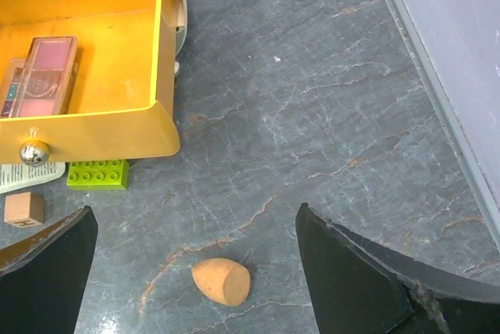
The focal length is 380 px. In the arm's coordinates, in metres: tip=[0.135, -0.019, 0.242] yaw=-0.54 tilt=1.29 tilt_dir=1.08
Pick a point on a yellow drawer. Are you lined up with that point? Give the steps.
Yellow drawer: at (110, 6)
Spot straight below the gripper: (234, 278)
Offset right in the image ≈ -0.108 m
Offset up in the image ≈ 0.257 m
Image right, in the arm's axes = (cos(yaw), sin(yaw)) = (cos(-0.54), sin(-0.54)) = (0.858, -0.514)
Image up, in the arm's axes = (-sin(yaw), cos(yaw)) = (0.514, 0.858)
Move = offset right × image right + offset up × image up = -0.108 × (0.858, -0.514) + 0.257 × (0.514, 0.858) = (0.039, 0.276) m
New position = tip + move = (0.135, -0.019) + (0.039, 0.276) = (0.174, 0.257) m
Distance to move = √(0.039² + 0.276²) = 0.279 m
Lined up (within 0.02 m)? 0.279 ≥ 0.02, so no
